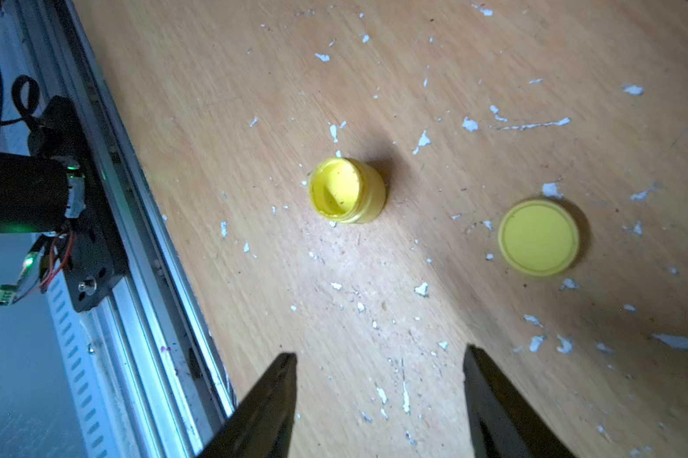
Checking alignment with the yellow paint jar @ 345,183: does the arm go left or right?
Left
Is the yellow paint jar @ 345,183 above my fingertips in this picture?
Yes
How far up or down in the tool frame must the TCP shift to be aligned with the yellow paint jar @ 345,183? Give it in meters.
0.025 meters up
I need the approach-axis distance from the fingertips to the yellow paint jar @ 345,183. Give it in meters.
0.079 meters
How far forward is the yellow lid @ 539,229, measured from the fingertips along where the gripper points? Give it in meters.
0.052 meters
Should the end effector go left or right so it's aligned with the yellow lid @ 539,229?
Right
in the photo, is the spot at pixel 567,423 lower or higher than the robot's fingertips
Lower
